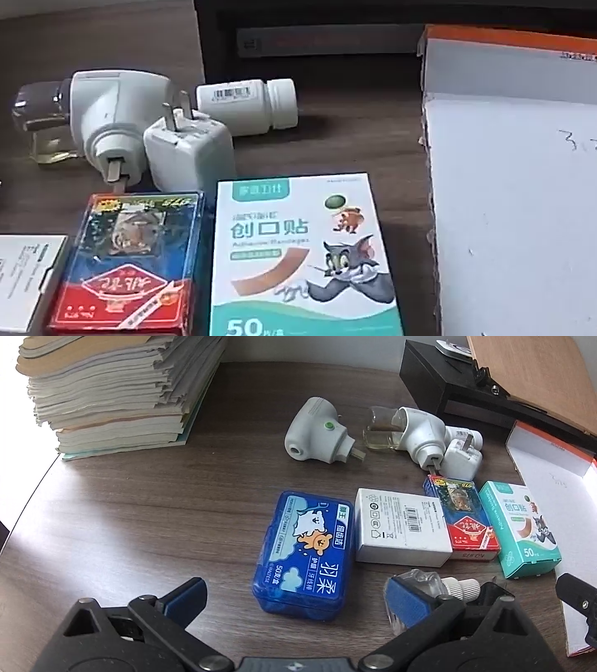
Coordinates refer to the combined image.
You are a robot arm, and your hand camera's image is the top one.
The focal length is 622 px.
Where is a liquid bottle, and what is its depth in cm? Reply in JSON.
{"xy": [41, 103], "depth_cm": 31.5}
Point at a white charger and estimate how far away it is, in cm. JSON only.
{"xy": [189, 154], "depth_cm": 28.5}
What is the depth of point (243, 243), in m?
0.246
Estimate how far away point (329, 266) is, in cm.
23.5
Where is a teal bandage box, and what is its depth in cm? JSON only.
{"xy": [304, 283], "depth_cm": 22.9}
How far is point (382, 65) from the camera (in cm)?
42.1
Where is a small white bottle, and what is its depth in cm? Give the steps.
Position in the image: (251, 106)
Edges: (243, 80), (251, 136)
Size in the image = √((251 - 243)² + (136 - 80)²) = 57 px
Physical size ≈ 3.1 cm
Depth = focal length × physical size / size in the image = 622 × 3.1 / 57 = 33.8 cm
